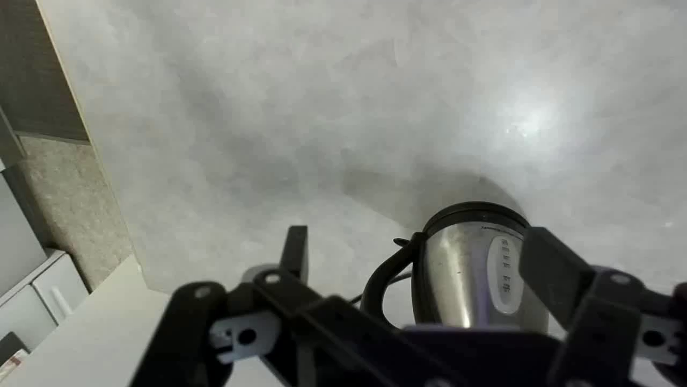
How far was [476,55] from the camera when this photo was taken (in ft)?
1.448

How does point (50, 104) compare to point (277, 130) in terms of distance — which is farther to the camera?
point (50, 104)

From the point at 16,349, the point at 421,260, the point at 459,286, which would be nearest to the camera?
the point at 459,286

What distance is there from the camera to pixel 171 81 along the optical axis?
0.564 metres

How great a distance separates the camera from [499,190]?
52.7 cm

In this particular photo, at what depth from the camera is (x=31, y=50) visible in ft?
5.104

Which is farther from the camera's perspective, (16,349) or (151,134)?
(16,349)

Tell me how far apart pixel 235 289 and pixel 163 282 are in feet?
2.716

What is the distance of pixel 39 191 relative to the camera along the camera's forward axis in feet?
6.651

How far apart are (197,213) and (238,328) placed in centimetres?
63.3

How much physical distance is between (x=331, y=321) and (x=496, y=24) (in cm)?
42.5

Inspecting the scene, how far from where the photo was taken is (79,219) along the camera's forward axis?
2.070 meters

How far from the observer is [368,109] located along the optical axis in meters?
0.510

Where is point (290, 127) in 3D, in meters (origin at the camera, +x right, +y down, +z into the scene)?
(-0.075, -0.096, 0.555)

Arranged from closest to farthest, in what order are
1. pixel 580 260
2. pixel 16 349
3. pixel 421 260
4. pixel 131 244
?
1. pixel 580 260
2. pixel 421 260
3. pixel 131 244
4. pixel 16 349

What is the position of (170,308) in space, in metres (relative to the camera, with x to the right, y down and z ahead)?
(-0.044, 0.029, 0.101)

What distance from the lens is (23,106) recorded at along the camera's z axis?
1733mm

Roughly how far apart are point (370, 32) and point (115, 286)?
917 millimetres

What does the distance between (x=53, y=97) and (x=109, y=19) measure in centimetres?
145.8

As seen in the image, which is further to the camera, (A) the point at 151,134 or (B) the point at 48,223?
(B) the point at 48,223

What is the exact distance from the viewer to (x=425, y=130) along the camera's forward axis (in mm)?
506

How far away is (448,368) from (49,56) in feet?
6.472

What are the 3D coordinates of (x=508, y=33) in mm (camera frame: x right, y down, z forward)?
(176, -173, 421)
